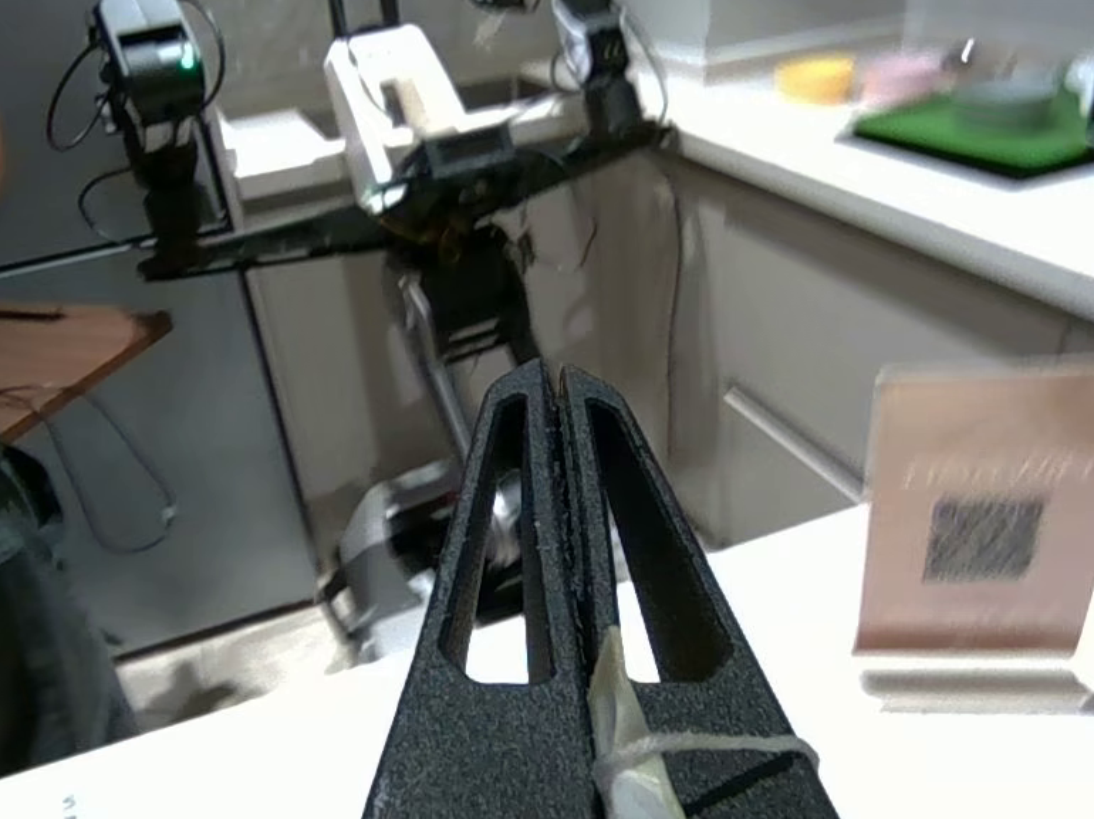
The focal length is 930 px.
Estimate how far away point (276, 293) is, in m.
1.554
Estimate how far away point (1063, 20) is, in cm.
131.0
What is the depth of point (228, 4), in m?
1.738
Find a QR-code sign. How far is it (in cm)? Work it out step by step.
Pixel: (986, 530)
Edge pixels: (929, 540), (1037, 540)
Apparent span = 1037 - 929 = 108 px
Real span ≈ 4.3 cm
Distance from the camera = focal length * real span / apparent span = 930 * 4.3 / 108 = 37.0 cm
